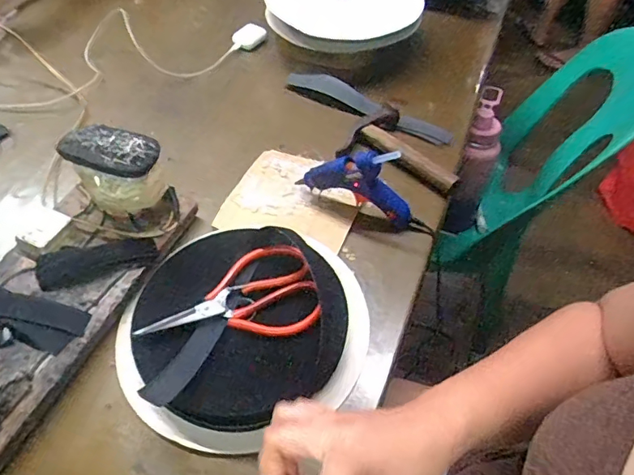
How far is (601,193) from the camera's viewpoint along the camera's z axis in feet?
4.730

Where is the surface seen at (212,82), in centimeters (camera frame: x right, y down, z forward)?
(-17.3, -25.6, 79.3)

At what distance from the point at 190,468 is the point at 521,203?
81.8 centimetres

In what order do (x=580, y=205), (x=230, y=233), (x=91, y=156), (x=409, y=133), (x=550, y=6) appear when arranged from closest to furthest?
(x=91, y=156) < (x=230, y=233) < (x=409, y=133) < (x=580, y=205) < (x=550, y=6)

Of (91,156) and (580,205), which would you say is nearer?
(91,156)

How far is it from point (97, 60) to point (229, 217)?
0.426 meters

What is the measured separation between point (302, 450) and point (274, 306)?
19.8 centimetres

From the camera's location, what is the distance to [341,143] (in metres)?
0.674

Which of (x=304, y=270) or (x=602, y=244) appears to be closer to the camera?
(x=304, y=270)

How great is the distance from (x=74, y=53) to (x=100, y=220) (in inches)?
20.11

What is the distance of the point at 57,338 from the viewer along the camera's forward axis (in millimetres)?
458

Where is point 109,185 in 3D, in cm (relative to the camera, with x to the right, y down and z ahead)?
(-21.5, -5.4, 50.0)

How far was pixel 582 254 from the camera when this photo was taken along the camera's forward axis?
155.0 cm

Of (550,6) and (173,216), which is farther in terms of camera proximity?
(550,6)

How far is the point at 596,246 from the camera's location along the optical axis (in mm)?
1532

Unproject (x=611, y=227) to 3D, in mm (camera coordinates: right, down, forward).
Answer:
(914, -31, 1491)

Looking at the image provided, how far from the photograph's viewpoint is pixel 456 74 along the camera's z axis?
0.889 m

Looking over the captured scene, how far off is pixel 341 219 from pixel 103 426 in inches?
13.16

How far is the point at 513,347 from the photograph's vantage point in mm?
390

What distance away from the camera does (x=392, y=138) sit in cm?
66.0

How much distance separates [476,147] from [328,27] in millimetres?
334

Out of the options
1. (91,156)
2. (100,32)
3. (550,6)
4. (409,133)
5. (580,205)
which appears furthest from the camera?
(550,6)

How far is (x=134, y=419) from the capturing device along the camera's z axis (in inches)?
17.41
